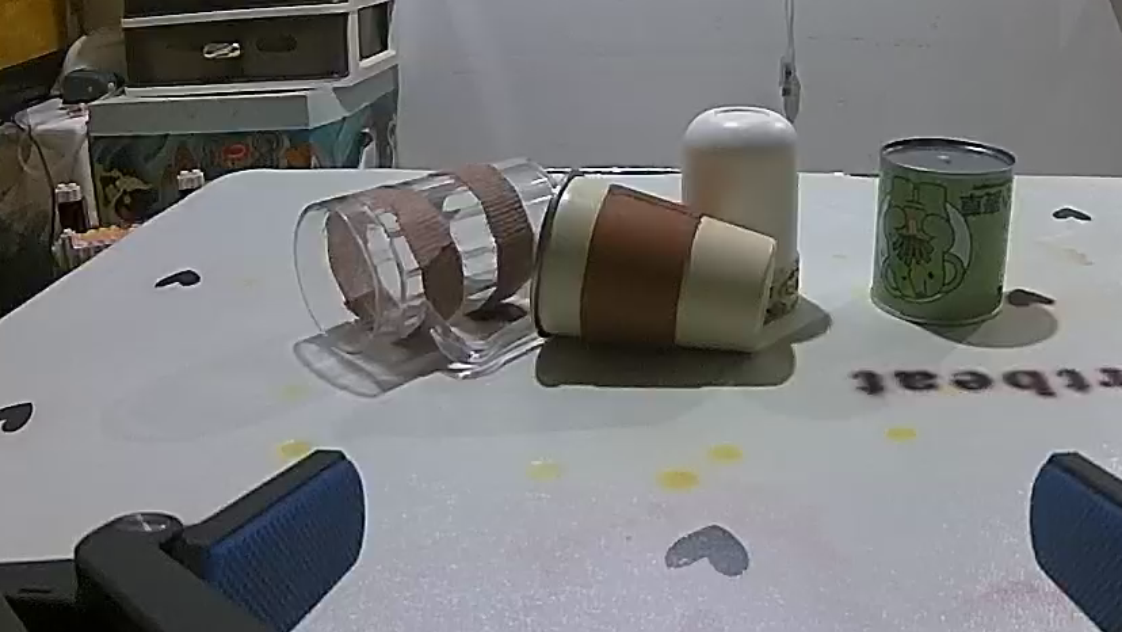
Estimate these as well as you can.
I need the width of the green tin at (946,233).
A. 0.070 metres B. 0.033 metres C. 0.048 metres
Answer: A.
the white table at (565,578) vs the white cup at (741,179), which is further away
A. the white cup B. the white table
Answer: A.
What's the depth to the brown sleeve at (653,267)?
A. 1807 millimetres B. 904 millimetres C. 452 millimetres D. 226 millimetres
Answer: C.
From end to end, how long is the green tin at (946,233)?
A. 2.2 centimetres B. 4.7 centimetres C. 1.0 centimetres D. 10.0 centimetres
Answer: D.
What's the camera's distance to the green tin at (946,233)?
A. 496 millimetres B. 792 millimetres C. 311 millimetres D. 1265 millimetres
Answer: A.
